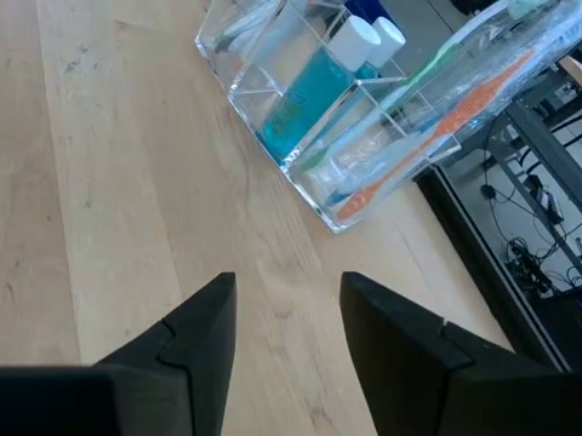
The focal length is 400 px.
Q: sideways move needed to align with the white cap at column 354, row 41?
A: It comes to 0.046 meters to the right.
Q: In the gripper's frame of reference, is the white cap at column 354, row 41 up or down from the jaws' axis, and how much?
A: Move 0.072 meters up.
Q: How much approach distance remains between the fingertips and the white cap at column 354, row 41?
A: The white cap at column 354, row 41 is 0.137 meters ahead.
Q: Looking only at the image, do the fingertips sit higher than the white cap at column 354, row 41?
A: No.
